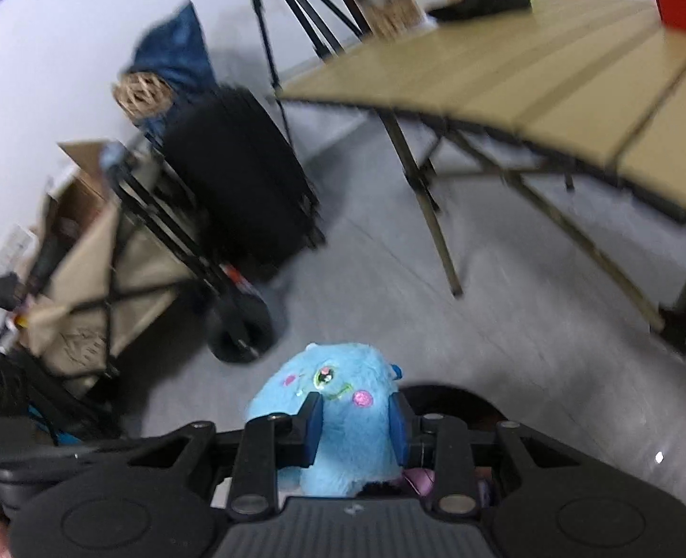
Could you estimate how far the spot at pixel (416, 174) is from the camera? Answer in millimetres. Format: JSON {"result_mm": 487}
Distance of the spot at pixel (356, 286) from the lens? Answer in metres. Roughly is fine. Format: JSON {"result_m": 0.87}
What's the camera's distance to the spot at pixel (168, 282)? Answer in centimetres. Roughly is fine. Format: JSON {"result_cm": 72}
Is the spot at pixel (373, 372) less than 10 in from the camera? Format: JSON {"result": true}
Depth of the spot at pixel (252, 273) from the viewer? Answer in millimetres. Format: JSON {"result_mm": 1065}
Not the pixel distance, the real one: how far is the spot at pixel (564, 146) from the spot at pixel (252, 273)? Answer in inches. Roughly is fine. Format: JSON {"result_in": 40}
